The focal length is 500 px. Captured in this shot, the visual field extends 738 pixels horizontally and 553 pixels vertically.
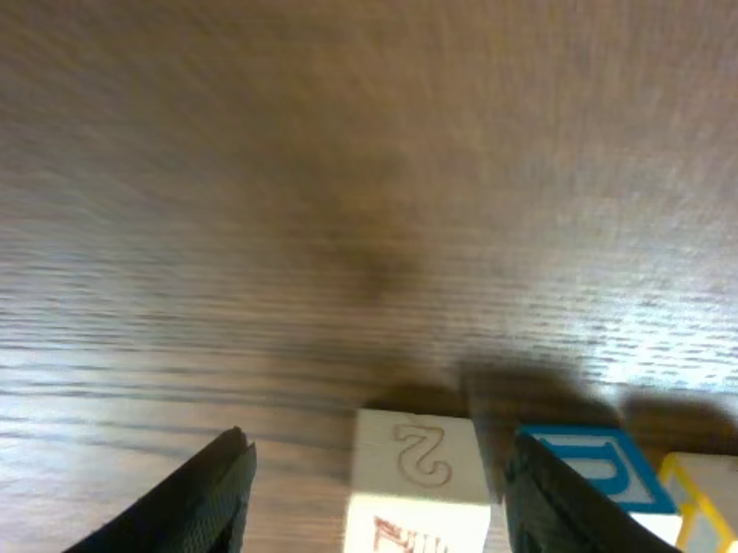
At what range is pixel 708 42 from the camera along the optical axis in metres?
0.099

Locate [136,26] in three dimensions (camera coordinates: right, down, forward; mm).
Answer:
(-47, -51, 101)

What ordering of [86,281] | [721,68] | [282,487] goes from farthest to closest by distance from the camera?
[282,487]
[86,281]
[721,68]

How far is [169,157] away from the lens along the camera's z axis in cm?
11.0

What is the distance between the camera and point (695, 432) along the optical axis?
132 mm

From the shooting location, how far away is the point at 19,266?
0.121m

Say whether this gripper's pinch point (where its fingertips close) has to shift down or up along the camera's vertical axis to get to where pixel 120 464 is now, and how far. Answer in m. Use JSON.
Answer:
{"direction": "down", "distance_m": 0.019}

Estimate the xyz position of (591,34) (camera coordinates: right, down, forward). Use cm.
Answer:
(4.5, -4.9, 9.9)

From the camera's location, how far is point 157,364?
12.9 centimetres

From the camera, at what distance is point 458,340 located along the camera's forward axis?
0.124 meters

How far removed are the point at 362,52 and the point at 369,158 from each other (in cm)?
2.1

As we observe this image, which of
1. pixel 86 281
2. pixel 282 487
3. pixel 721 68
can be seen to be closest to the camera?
pixel 721 68

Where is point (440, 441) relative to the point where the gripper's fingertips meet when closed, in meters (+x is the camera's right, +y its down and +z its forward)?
(0.016, 0.006, 0.026)

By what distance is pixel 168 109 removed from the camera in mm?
107

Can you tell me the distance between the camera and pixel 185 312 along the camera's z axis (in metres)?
0.124

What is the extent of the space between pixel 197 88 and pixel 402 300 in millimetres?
65

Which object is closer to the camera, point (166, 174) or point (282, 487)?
point (166, 174)

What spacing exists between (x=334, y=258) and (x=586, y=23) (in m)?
0.072

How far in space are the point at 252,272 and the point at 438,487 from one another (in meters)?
0.064

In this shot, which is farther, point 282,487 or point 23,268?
point 282,487

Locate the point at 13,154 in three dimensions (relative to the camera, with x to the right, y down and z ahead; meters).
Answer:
(-0.079, -0.027, 0.111)

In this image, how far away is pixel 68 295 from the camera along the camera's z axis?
0.123m

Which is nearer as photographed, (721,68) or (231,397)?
(721,68)

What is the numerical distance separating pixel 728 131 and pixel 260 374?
4.79 inches

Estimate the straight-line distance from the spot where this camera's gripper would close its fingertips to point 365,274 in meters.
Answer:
0.042

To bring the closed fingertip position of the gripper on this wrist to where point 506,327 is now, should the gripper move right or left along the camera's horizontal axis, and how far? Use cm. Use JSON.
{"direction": "right", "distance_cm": 3.3}

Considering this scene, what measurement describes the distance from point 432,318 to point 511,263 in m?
0.023
